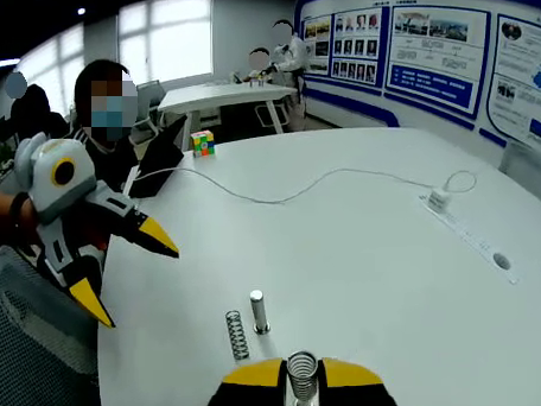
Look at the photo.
1. Quick one: depth of the spring near <301, 368> in millimeters?
104 mm
2. Quick one: depth of the surface at <109, 272> in millimeters?
311 mm
3. Quick one: depth of the surface at <335, 271> in millimeters?
296 mm
4. Quick one: depth of the surface at <485, 133> in millimeters?
1456 mm
